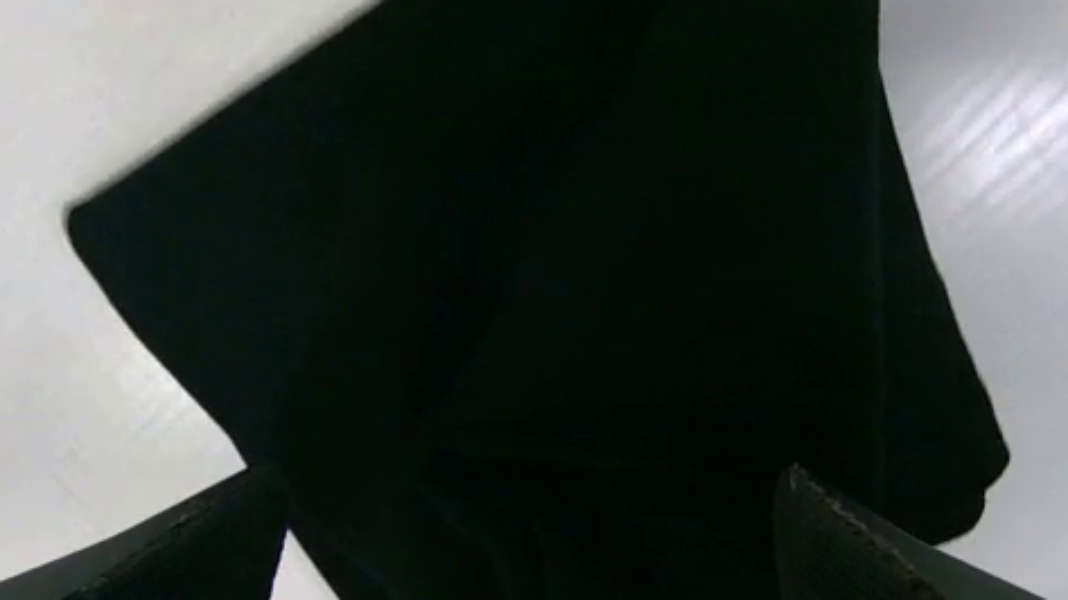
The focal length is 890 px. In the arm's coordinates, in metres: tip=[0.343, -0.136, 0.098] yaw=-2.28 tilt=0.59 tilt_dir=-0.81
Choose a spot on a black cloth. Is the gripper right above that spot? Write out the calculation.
Black cloth: at (552, 258)
Spot straight below the gripper: (517, 368)
Gap right in the picture ≈ 0.008 m
Gap up in the picture ≈ 0.026 m
Picture right, in the arm's axes = (cos(yaw), sin(yaw)) = (cos(-2.28), sin(-2.28)) = (-0.651, -0.759)
Picture up, in the arm's axes = (-sin(yaw), cos(yaw)) = (0.759, -0.651)
Move = gap right * picture right + gap up * picture up = 0.008 * (-0.651, -0.759) + 0.026 * (0.759, -0.651) = (0.015, -0.023) m
Goal = tip + move = (0.343, -0.136) + (0.015, -0.023) = (0.358, -0.159) m
Length of the move = sqrt(0.015^2 + (-0.023)^2) = 0.027 m
Lined up (within 0.02 m)? 0.027 >= 0.02, so no
